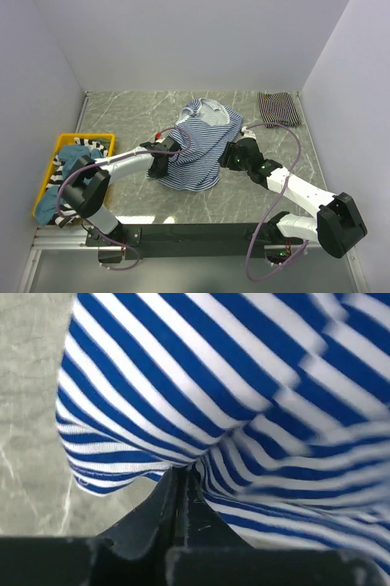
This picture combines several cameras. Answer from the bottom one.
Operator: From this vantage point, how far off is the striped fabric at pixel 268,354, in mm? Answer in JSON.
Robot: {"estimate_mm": 121}
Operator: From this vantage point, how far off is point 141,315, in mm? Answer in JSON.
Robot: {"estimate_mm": 123}
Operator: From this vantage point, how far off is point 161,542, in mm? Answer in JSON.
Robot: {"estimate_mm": 77}
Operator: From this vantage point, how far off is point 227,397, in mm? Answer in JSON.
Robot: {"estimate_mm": 126}
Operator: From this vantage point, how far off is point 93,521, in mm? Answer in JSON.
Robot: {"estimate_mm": 199}
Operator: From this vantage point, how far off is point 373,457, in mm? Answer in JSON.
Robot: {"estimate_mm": 146}
